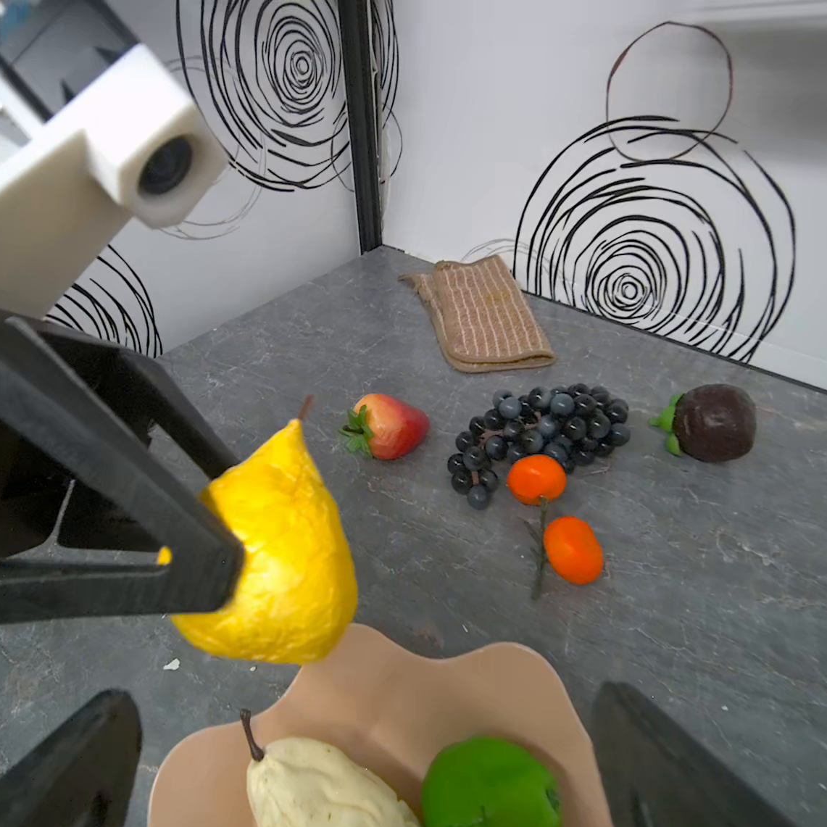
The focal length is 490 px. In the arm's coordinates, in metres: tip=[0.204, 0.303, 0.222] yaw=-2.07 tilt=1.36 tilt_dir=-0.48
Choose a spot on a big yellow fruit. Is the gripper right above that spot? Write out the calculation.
Big yellow fruit: at (285, 617)
Spot straight below the gripper: below the picture
Error right in the picture ≈ -0.017 m
Error up in the picture ≈ 0.021 m
Picture right, in the arm's axes = (cos(yaw), sin(yaw)) = (cos(-2.07), sin(-2.07)) = (-0.479, -0.878)
Picture up, in the arm's axes = (-sin(yaw), cos(yaw)) = (0.878, -0.479)
Move = error right × picture right + error up × picture up = -0.017 × (-0.479, -0.878) + 0.021 × (0.878, -0.479) = (0.027, 0.005) m
New position = tip + move = (0.204, 0.303) + (0.027, 0.005) = (0.231, 0.308) m
Length of the move = √(0.027² + 0.005²) = 0.027 m
Lined up (within 0.02 m)? 0.027 ≥ 0.02, so no
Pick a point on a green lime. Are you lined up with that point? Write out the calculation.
Green lime: at (492, 807)
Spot straight below the gripper: below the picture
Error right in the picture ≈ 0.040 m
Error up in the picture ≈ 0.022 m
Picture right, in the arm's axes = (cos(yaw), sin(yaw)) = (cos(-2.07), sin(-2.07)) = (-0.479, -0.878)
Picture up, in the arm's axes = (-sin(yaw), cos(yaw)) = (0.878, -0.479)
Move = error right × picture right + error up × picture up = 0.040 × (-0.479, -0.878) + 0.022 × (0.878, -0.479) = (0.000, -0.046) m
New position = tip + move = (0.204, 0.303) + (0.000, -0.046) = (0.204, 0.257) m
Length of the move = √(0.000² + (-0.046)²) = 0.046 m
Lined up (within 0.02 m)? 0.046 ≥ 0.02, so no
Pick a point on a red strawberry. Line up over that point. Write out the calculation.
Red strawberry: at (386, 427)
Spot straight below the gripper: below the picture
Error right in the picture ≈ 0.008 m
Error up in the picture ≈ 0.287 m
Picture right, in the arm's axes = (cos(yaw), sin(yaw)) = (cos(-2.07), sin(-2.07)) = (-0.479, -0.878)
Picture up, in the arm's axes = (-sin(yaw), cos(yaw)) = (0.878, -0.479)
Move = error right × picture right + error up × picture up = 0.008 × (-0.479, -0.878) + 0.287 × (0.878, -0.479) = (0.248, -0.144) m
New position = tip + move = (0.204, 0.303) + (0.248, -0.144) = (0.452, 0.159) m
Length of the move = √(0.248² + (-0.144)²) = 0.287 m
Lined up before the move (within 0.02 m)? 0.287 ≥ 0.02, so no
